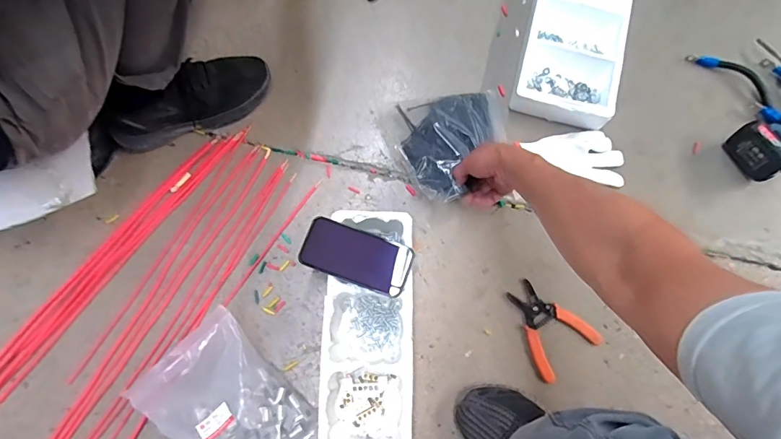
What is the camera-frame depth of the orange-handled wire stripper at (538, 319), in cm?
69.0
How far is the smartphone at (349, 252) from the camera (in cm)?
63.2
